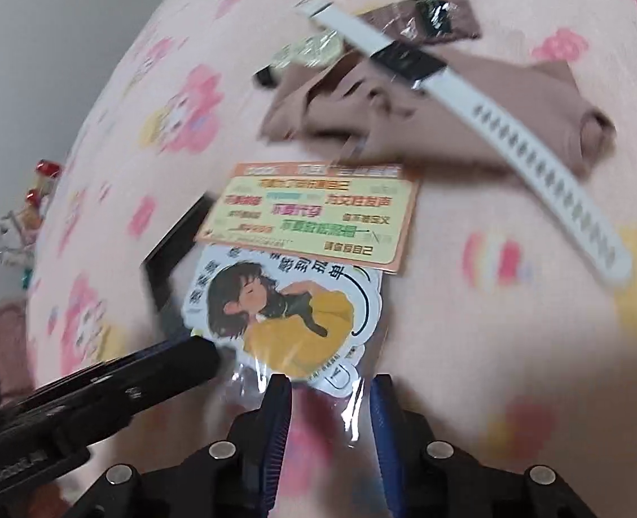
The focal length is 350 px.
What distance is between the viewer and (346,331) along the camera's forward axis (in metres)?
0.128

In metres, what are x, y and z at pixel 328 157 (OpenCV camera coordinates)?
(0.005, -0.051, 0.169)

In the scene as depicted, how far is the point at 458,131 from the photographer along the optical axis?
12.2 cm

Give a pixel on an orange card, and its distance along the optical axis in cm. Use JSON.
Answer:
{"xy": [312, 216], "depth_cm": 15.7}

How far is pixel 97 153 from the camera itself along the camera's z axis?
1.144 feet

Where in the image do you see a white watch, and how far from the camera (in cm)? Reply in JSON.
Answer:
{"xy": [532, 145], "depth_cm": 10.8}

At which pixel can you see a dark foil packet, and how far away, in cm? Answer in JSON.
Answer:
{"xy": [442, 18], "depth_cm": 15.2}

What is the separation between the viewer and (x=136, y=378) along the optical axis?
0.110 metres

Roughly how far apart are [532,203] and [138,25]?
191.1 cm

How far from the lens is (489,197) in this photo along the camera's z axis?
0.124 metres

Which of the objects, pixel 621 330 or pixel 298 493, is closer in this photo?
pixel 621 330

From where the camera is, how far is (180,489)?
5.9cm

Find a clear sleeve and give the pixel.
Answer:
(289, 303)

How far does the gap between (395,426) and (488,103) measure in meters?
0.125

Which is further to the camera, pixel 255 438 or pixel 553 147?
pixel 553 147

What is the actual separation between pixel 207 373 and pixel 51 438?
0.072 metres

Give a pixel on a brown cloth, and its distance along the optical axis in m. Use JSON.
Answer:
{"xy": [363, 100], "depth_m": 0.143}

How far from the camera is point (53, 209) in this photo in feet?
1.466

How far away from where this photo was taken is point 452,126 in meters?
0.123

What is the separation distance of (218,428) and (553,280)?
0.170 metres

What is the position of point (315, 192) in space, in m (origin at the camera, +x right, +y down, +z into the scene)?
(-0.001, -0.032, 0.163)

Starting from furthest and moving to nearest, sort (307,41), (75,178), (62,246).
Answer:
(75,178), (62,246), (307,41)
